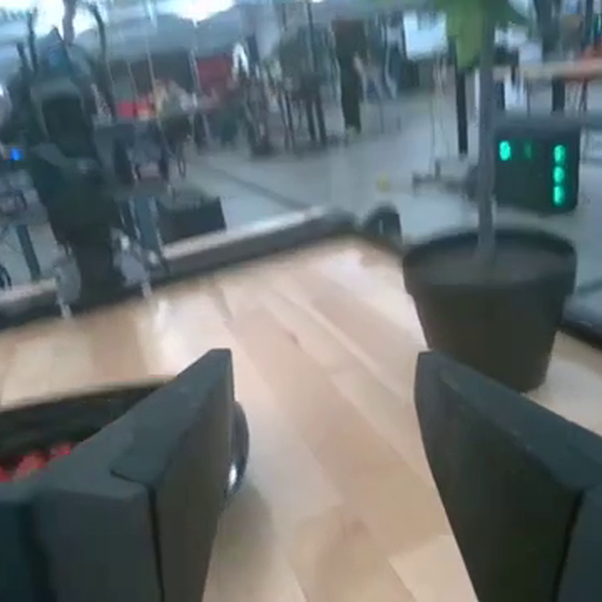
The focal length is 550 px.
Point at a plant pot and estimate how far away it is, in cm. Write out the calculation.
Pixel: (489, 301)
Opposite edges: (403, 271), (561, 320)
Span in the image = √((561 - 403)² + (320 - 271)²) = 165 px
True span ≈ 10.9 cm
Distance = focal length × true span / span in the image = 550 × 10.9 / 165 = 36.3 cm
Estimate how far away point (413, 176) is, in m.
3.74
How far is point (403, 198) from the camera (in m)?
3.45
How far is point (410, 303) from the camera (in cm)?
56.7
